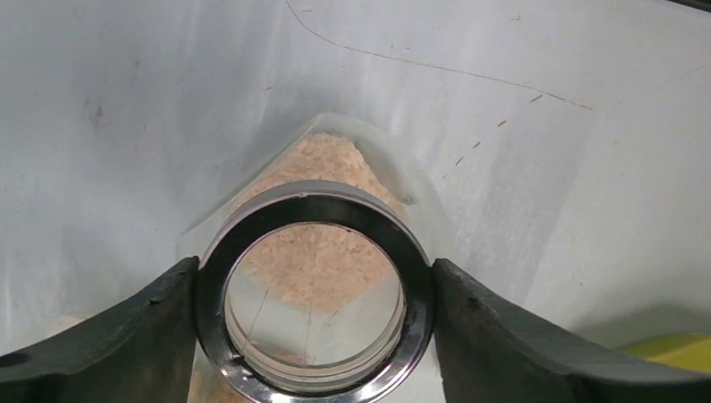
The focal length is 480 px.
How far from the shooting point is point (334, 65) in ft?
0.723

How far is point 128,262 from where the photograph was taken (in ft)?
0.751

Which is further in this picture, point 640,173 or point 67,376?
point 640,173

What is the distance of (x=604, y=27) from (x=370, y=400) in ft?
0.653

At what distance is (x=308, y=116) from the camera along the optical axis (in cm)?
22.4

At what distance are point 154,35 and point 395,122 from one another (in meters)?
0.116

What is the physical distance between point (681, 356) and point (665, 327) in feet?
0.089

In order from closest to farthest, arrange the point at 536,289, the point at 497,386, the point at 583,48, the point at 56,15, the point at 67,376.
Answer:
the point at 67,376 < the point at 497,386 < the point at 56,15 < the point at 583,48 < the point at 536,289

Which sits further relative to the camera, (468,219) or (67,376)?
(468,219)

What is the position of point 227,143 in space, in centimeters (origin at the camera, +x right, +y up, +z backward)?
(-6.0, 2.7, -22.3)

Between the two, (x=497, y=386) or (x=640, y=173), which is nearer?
(x=497, y=386)

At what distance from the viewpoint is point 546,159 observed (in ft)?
0.786

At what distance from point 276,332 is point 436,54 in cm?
15.6

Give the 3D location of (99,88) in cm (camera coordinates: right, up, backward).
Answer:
(-11.7, 5.1, -21.2)

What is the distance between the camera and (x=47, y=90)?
210 mm

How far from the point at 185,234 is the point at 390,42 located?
0.436ft

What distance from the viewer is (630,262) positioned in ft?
0.839

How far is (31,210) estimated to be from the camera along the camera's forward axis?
219 millimetres

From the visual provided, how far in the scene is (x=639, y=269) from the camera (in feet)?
0.843

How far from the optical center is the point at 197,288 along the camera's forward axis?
129 mm

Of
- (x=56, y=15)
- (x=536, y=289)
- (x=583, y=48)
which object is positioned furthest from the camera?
(x=536, y=289)

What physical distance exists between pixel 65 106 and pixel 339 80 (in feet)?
0.416

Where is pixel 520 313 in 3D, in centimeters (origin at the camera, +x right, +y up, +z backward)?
(3.4, -2.3, -10.1)
